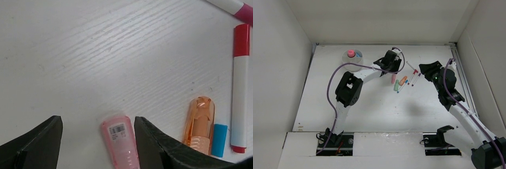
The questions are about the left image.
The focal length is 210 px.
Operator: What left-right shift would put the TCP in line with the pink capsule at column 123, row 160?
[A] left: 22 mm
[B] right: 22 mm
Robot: [B]
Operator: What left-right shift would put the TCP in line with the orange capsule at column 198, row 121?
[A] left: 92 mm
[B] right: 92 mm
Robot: [B]
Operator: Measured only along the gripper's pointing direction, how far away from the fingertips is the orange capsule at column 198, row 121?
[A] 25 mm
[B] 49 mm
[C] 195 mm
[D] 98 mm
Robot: [A]
